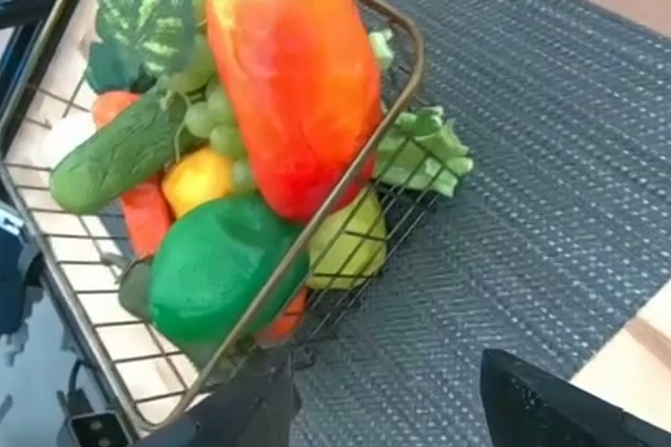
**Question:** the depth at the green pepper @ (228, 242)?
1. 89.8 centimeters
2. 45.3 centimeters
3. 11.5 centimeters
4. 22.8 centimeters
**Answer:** 4

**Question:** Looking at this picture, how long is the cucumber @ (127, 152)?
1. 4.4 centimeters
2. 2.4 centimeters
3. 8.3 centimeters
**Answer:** 3

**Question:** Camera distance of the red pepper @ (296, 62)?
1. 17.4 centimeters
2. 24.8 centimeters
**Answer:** 1

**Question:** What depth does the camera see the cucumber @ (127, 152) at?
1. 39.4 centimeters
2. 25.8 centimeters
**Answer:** 2

